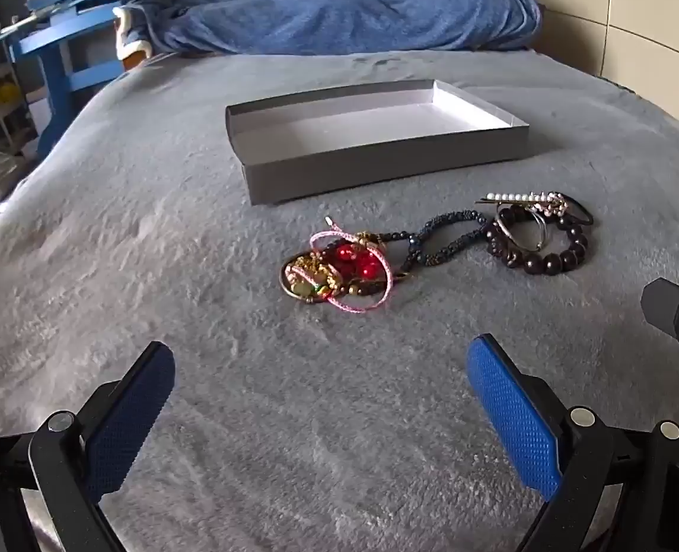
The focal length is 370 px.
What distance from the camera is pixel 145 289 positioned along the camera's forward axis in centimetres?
21.4

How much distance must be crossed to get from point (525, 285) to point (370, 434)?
5.30 inches

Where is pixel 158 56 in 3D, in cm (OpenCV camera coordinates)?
(-51.8, -62.0, 81.6)

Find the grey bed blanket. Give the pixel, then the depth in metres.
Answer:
(144,265), 0.234 metres

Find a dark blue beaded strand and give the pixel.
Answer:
[441, 238]

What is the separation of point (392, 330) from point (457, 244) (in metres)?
0.085

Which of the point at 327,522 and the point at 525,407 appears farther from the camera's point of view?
the point at 327,522

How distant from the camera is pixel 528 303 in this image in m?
0.195

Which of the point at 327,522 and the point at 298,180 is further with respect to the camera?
the point at 298,180

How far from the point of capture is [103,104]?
1.769ft

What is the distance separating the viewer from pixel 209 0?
981 millimetres

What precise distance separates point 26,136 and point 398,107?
6.832ft

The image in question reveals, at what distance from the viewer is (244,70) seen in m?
0.705

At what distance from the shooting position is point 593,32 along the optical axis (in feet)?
3.530

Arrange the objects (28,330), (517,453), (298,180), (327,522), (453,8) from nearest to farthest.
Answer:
1. (517,453)
2. (327,522)
3. (28,330)
4. (298,180)
5. (453,8)

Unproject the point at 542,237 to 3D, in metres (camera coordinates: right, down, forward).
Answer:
(0.154, -0.026, 0.245)

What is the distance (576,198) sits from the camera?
0.283 meters

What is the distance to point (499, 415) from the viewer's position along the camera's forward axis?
0.296 feet

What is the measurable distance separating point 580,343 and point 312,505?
157mm
